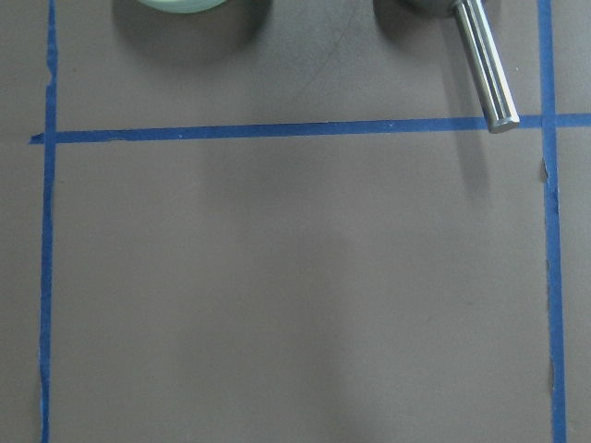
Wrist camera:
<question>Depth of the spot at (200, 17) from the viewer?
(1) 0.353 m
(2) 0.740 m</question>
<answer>(1) 0.353 m</answer>
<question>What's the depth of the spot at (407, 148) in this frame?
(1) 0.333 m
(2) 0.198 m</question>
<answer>(1) 0.333 m</answer>
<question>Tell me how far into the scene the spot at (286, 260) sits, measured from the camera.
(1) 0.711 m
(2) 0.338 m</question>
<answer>(2) 0.338 m</answer>
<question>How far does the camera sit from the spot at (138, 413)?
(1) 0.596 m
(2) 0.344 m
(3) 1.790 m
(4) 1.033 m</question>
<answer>(2) 0.344 m</answer>
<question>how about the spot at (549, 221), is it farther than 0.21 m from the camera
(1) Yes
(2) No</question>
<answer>(1) Yes</answer>
